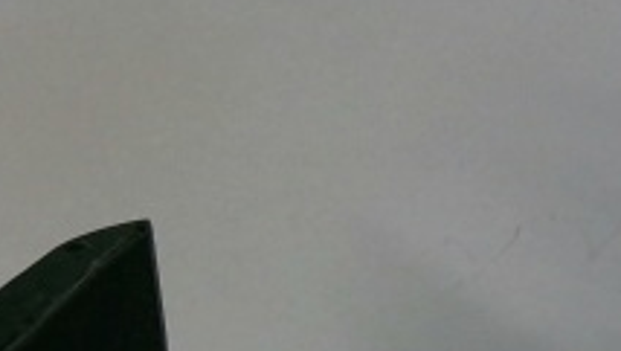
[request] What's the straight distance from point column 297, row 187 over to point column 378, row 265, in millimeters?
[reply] 38 mm
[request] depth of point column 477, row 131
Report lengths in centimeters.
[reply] 17 cm
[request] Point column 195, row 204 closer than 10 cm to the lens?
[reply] no
